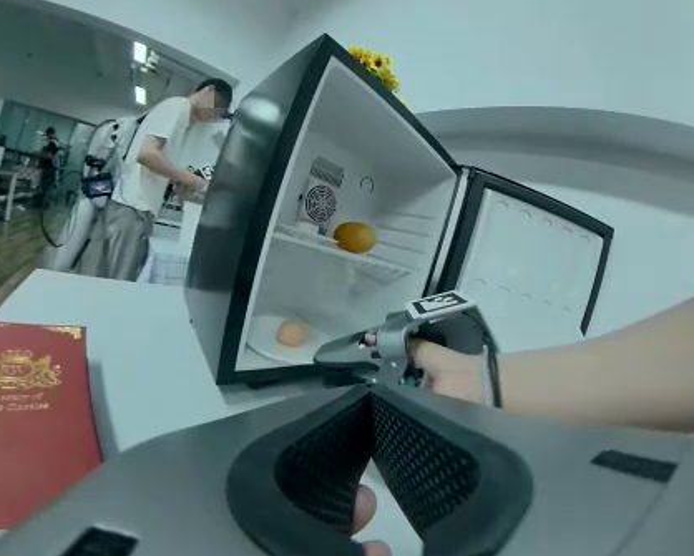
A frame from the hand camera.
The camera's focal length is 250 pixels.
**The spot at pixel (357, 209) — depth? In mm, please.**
That's 619 millimeters.

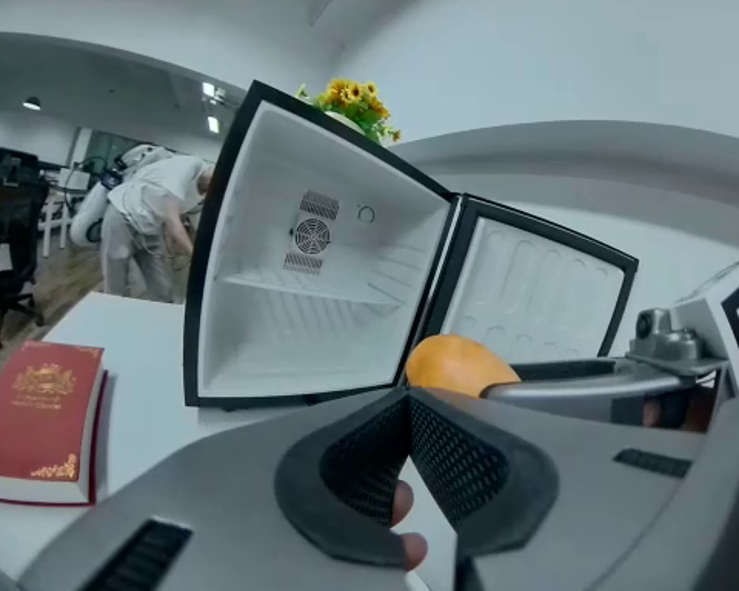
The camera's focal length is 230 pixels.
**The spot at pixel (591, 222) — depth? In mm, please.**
That's 387 millimeters.

